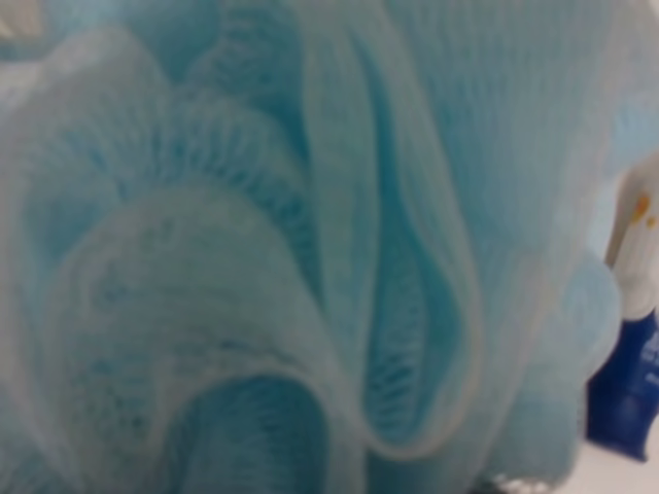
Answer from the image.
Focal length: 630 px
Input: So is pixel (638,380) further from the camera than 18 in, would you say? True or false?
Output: false
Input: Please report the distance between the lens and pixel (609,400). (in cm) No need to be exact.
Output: ~34 cm
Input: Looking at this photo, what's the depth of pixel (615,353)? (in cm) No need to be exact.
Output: ~35 cm
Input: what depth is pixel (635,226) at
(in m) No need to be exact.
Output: ~0.37 m
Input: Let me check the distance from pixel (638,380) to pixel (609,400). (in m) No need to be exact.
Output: ~0.02 m
